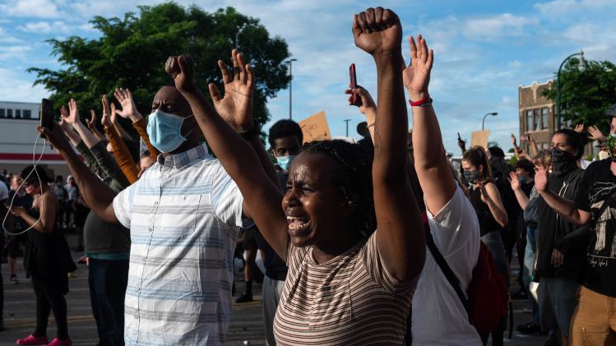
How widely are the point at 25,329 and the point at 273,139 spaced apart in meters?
4.57

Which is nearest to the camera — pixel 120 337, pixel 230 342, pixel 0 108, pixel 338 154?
pixel 338 154

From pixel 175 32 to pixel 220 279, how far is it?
99.2 feet

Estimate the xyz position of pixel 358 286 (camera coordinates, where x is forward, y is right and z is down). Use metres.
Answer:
(1.92, 0.15, 0.34)

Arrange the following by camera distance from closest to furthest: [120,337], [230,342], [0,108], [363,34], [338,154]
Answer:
[363,34]
[338,154]
[120,337]
[230,342]
[0,108]

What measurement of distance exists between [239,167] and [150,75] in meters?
27.9

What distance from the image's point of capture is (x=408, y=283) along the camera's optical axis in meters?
1.87

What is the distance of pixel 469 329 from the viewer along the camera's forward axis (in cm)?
252

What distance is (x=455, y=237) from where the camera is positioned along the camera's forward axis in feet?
8.07

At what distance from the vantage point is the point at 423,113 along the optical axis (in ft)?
7.73

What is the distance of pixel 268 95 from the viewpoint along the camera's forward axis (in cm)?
4513

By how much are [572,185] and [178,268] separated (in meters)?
3.33

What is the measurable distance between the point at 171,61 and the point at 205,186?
0.61 meters

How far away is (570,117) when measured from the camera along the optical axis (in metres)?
34.0

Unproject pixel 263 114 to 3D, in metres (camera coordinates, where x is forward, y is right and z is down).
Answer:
(43.19, -2.95, -3.88)

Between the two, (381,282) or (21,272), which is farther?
(21,272)

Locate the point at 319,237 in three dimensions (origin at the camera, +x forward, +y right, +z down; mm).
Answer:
(1998, 35, 200)

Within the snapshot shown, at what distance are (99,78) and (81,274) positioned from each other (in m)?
17.8

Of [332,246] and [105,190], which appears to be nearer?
[332,246]

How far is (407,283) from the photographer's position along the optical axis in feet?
6.13

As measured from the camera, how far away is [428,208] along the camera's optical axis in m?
2.50

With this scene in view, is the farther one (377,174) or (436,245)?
(436,245)

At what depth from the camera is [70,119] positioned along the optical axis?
426 centimetres
